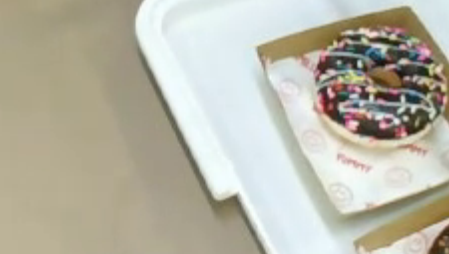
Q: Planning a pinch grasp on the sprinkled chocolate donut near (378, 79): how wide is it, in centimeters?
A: Around 9.1 cm
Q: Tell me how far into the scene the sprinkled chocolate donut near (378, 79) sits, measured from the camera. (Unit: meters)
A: Around 0.496 m
